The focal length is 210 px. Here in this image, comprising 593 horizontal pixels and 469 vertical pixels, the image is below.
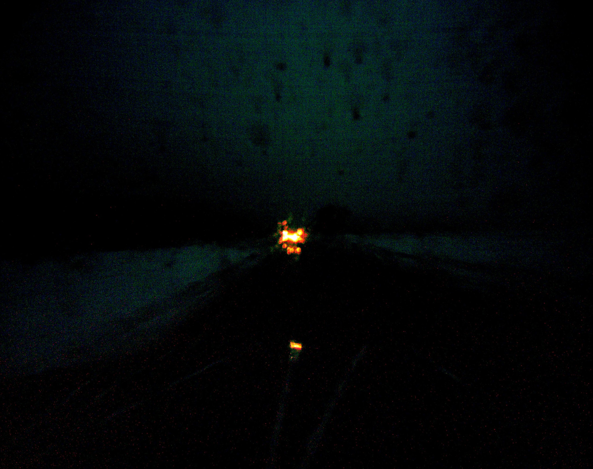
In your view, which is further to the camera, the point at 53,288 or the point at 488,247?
the point at 488,247

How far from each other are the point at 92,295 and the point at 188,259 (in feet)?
41.8

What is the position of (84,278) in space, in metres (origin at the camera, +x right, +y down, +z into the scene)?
(-11.63, 2.27, 11.34)

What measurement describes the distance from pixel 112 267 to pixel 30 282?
5071 mm

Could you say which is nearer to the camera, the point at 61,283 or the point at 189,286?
the point at 189,286

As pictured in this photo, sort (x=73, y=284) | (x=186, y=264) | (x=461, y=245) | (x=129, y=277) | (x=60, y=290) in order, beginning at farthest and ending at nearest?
(x=461, y=245), (x=186, y=264), (x=129, y=277), (x=73, y=284), (x=60, y=290)

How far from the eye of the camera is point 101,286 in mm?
9182

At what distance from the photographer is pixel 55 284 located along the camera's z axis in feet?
32.4

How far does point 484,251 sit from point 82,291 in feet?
74.3

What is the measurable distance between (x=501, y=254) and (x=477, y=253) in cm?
116

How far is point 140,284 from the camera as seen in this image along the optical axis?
955 cm

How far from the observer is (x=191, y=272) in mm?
12741

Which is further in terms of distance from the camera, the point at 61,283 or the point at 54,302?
the point at 61,283

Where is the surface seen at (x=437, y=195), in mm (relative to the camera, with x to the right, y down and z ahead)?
(4786, -1395, 7116)

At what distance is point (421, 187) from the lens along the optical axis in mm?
7297

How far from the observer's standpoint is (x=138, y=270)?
14.0 meters

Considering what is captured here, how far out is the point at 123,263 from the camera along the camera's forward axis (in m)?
19.0

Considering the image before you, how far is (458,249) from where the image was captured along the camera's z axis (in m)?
17.0

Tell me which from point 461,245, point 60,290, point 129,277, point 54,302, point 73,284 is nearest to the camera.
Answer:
point 54,302

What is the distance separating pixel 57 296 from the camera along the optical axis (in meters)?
7.67

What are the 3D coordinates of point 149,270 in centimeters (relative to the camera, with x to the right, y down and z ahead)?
(-996, 225, 1404)

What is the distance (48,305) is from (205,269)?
24.5 ft

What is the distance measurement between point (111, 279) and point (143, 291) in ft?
14.7
